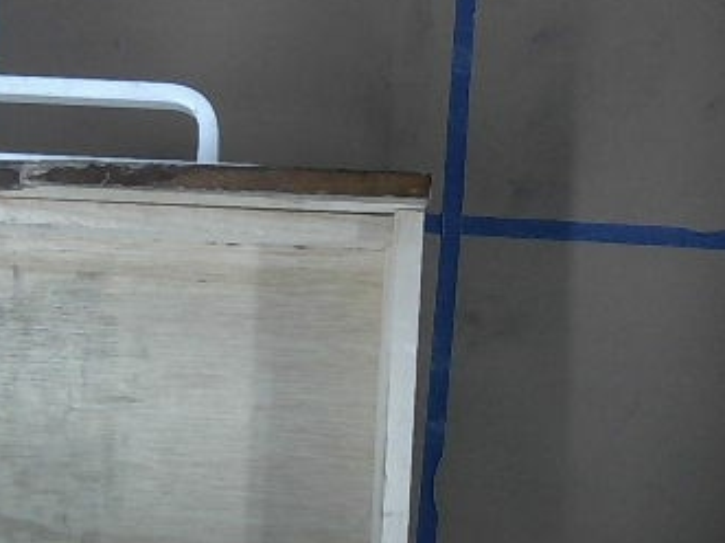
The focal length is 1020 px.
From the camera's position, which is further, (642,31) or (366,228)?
(642,31)

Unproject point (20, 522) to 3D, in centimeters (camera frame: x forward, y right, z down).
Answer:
(39.4, -13.6, 10.0)

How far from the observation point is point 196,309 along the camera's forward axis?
15.93 inches

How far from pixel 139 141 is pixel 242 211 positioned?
0.160m

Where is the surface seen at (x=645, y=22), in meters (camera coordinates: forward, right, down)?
(0.522, 0.138, -0.122)

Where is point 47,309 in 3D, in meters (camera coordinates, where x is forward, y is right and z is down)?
(0.401, -0.127, 0.015)

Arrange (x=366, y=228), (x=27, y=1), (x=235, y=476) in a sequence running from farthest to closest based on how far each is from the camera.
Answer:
(x=27, y=1) > (x=235, y=476) > (x=366, y=228)

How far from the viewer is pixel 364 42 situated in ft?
1.692

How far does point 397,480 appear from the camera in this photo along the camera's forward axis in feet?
1.178

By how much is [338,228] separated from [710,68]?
0.248 metres

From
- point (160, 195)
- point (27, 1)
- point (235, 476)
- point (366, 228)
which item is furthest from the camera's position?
point (27, 1)

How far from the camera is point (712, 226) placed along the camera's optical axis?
527 mm

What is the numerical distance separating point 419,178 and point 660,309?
228mm

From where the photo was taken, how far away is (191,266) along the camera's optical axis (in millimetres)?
406

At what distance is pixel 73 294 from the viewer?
40.2 centimetres

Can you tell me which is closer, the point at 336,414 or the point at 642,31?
the point at 336,414

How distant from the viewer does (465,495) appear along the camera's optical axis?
526 millimetres

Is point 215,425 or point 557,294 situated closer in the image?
point 215,425

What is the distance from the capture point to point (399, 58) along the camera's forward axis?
51.7 cm

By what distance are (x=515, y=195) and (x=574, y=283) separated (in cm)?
5.3

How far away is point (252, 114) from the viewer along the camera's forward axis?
51.4 centimetres

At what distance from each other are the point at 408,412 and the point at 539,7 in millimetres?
250

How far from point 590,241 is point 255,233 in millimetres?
213
